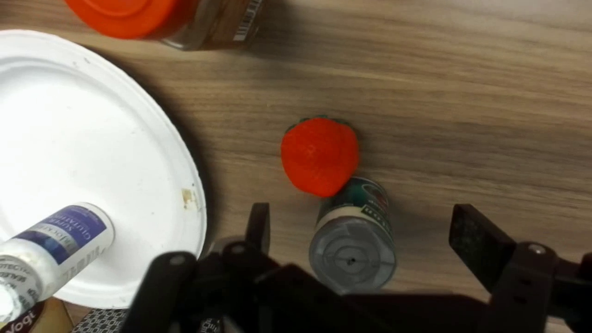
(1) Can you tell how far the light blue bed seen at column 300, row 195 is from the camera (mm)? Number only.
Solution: not in view
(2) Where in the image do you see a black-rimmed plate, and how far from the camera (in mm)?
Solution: not in view
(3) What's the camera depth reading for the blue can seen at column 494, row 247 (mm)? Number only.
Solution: can't see any blue can
(4) Depth check: which is nearer the camera, point column 64, row 128 or point column 522, row 185?
Solution: point column 522, row 185
(5) Pick the farther one: point column 464, row 83 or the white plate seen at column 79, row 139.
Solution: white plate seen at column 79, row 139
(6) What's the camera depth reading for point column 69, row 96 (mm)? Number only.
Solution: 238
